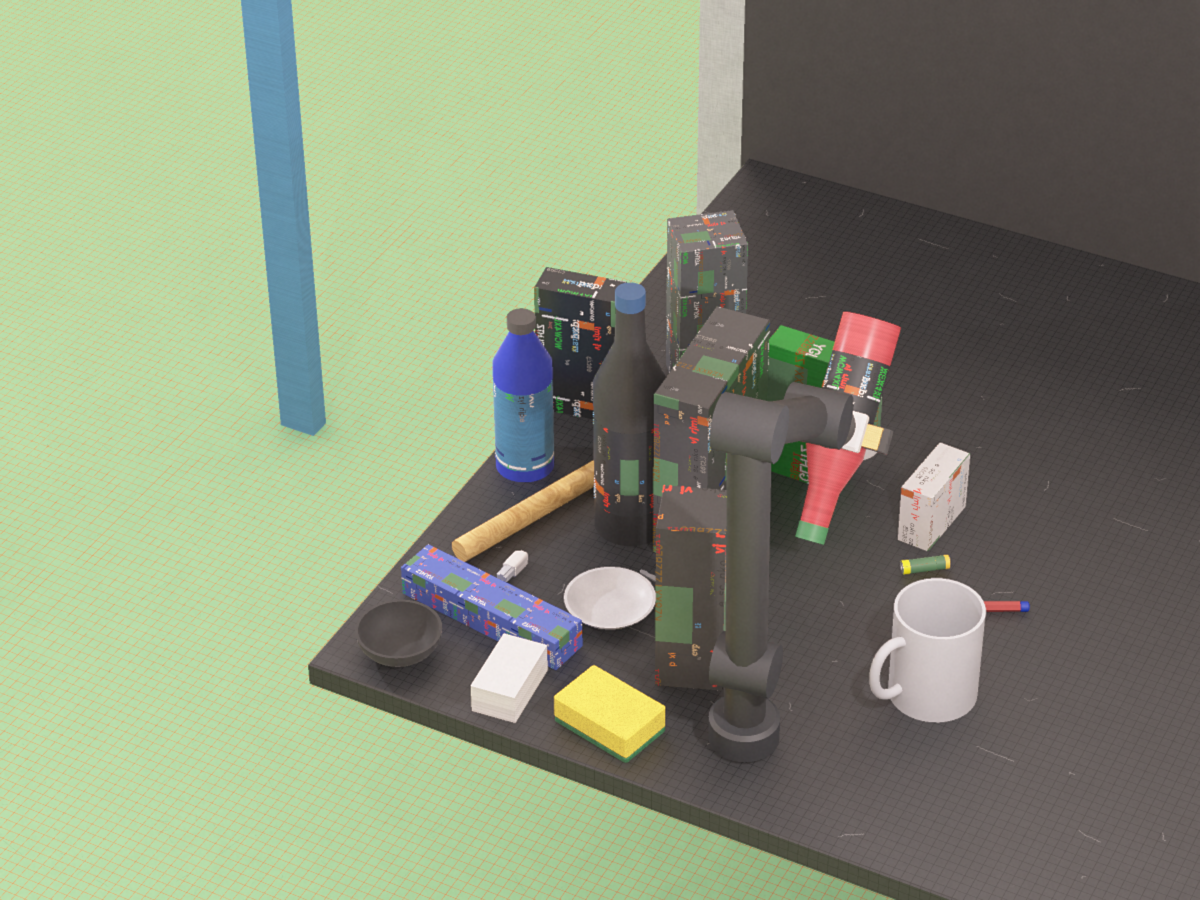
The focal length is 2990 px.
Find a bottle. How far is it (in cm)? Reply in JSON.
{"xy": [523, 402], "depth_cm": 314.3}
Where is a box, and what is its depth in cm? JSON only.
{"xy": [933, 496], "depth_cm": 307.4}
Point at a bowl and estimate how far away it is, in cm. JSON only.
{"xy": [610, 597], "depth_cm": 305.9}
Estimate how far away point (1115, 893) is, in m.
2.743
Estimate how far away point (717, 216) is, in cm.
324.7
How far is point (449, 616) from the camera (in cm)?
304.3
